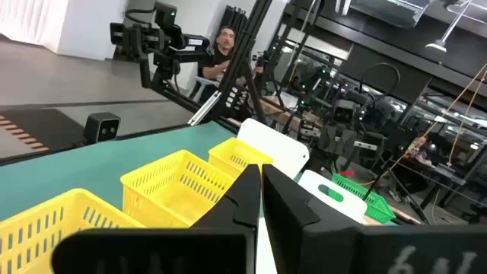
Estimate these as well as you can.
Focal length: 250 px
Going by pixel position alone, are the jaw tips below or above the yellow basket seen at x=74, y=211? In the frame, the jaw tips are above the yellow basket seen at x=74, y=211.
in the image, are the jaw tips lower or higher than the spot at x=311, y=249 The jaw tips are higher in the image.
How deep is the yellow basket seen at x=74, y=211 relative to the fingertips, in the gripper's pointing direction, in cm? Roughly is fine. The yellow basket seen at x=74, y=211: 10cm.
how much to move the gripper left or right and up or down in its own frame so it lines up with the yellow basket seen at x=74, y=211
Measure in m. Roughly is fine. You'd move 0.17m left and 0.09m down.
